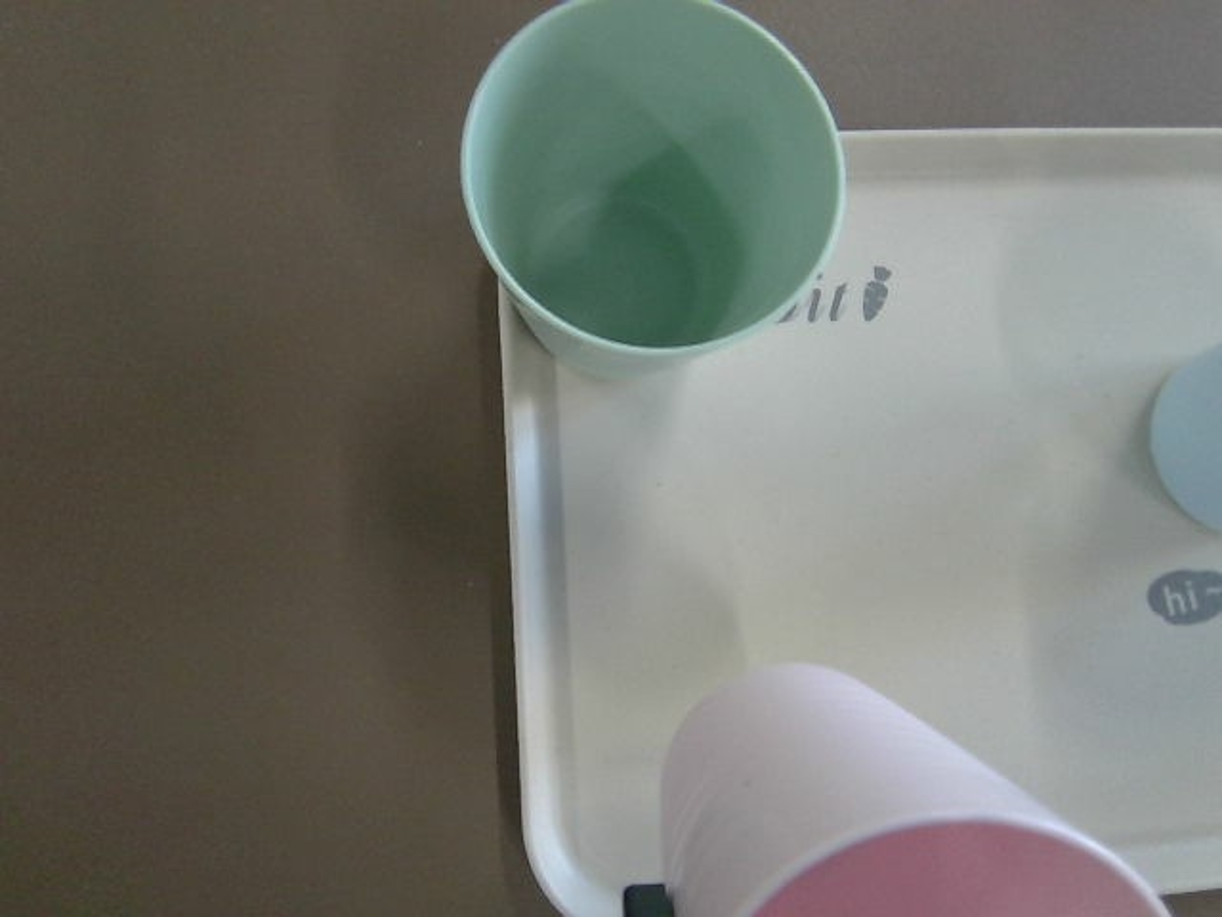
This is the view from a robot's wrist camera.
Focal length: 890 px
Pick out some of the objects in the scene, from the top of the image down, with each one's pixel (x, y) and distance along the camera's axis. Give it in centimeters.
- green cup: [650, 184]; 25.2 cm
- white tray: [938, 488]; 26.5 cm

